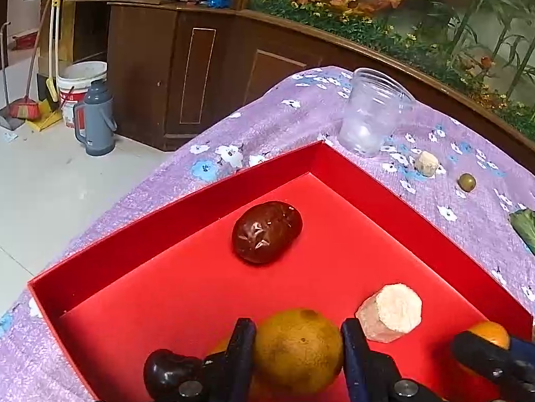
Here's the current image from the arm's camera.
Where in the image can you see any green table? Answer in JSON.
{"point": null}
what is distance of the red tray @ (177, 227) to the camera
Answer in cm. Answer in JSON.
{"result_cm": 17.1}
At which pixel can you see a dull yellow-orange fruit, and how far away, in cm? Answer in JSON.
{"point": [298, 351], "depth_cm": 10.3}
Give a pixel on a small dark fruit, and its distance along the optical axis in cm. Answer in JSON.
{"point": [169, 372], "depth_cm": 10.9}
